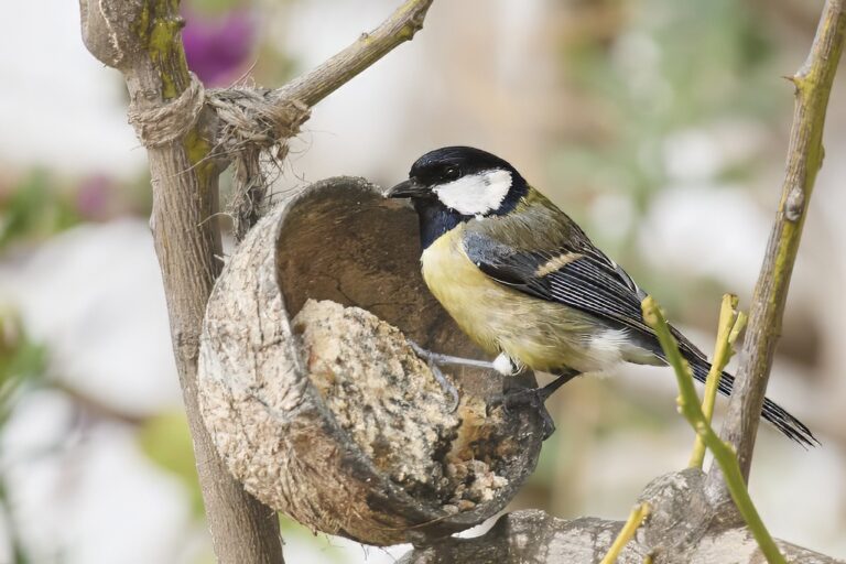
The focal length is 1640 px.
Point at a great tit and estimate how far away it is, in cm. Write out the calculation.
Position in the image: (532, 279)
Edge pixels: (400, 183), (810, 444)
Size in pixels = sqrt((810 - 400)**2 + (444 - 183)**2) = 486 px
Physical size ~ 14.4 cm
Depth = focal length * physical size / size in pixels = 1640 * 14.4 / 486 = 48.6 cm
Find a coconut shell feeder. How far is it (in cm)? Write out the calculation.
Position in the image: (354, 379)
Edge pixels: (258, 224), (446, 534)
Size in pixels = sqrt((446 - 258)**2 + (534 - 224)**2) = 363 px
Physical size ~ 9.4 cm
Depth = focal length * physical size / size in pixels = 1640 * 9.4 / 363 = 42.5 cm
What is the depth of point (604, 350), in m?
0.486
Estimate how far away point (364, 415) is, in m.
0.422
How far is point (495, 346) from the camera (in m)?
0.471
